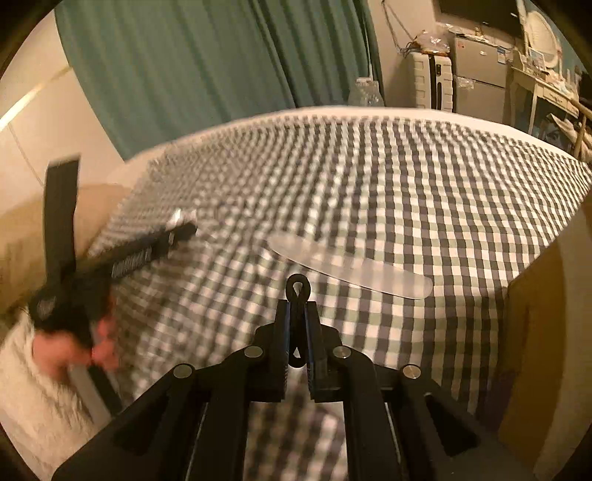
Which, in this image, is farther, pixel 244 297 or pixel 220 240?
pixel 220 240

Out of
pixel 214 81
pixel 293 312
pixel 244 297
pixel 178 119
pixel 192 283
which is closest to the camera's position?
pixel 293 312

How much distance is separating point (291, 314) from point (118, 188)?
0.608 metres

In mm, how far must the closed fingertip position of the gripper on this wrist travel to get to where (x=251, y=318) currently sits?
87

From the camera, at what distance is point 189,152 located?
0.475m

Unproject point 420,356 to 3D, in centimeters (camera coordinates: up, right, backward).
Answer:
(-8.2, 9.5, -14.1)

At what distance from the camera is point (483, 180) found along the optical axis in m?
0.207

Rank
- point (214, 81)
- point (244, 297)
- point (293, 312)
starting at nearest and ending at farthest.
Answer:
point (293, 312), point (244, 297), point (214, 81)

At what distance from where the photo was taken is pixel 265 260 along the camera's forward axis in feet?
0.767

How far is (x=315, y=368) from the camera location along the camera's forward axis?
0.070 metres

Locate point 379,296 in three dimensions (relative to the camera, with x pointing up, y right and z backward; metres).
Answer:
(-0.040, 0.070, -0.179)

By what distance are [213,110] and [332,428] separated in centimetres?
148.6

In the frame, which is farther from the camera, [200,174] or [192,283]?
[200,174]

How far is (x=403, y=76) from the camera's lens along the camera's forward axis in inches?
50.33

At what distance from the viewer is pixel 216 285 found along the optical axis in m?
0.232

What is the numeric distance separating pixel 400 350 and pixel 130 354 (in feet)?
0.975

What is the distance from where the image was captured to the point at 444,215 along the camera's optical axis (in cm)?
20.4

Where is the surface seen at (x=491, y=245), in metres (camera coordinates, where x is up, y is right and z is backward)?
(0.003, 0.198, -0.167)

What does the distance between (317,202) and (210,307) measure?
0.165 meters

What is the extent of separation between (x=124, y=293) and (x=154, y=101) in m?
1.026

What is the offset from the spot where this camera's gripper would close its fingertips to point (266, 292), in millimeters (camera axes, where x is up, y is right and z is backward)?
(-5, -28, -83)

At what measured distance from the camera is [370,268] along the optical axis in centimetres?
19.5

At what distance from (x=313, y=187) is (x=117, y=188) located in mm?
527

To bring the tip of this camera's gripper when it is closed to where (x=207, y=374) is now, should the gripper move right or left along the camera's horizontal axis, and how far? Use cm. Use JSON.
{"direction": "left", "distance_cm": 3.2}

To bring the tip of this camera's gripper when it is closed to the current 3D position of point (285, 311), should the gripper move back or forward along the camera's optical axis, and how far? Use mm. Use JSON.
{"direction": "back", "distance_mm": 26}

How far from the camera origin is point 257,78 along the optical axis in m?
1.466

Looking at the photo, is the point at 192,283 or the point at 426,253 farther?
the point at 192,283
